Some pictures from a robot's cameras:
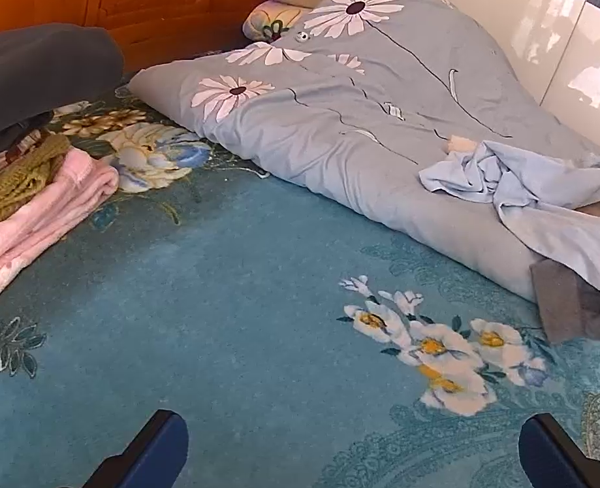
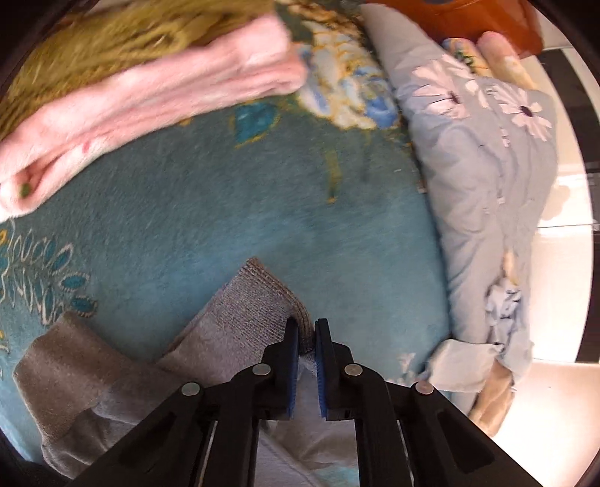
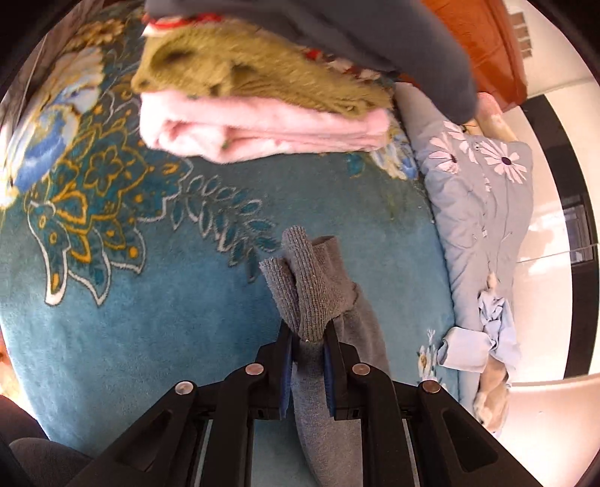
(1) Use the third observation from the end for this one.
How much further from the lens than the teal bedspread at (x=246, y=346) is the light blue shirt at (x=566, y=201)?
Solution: 5.8 inches.
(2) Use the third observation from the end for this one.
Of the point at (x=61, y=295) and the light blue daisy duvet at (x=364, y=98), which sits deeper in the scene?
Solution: The light blue daisy duvet at (x=364, y=98).
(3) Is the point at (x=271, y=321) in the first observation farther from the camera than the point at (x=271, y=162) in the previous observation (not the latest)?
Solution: Yes.
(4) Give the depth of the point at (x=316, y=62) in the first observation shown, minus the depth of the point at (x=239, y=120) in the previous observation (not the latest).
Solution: 24.4 inches.
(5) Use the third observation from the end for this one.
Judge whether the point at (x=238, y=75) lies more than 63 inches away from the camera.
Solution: No.
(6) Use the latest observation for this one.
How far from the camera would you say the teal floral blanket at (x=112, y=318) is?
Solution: 4.5 inches.
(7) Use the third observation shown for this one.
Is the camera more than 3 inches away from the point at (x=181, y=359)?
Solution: Yes.
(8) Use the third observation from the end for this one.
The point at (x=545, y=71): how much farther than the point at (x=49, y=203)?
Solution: 37.5 inches.
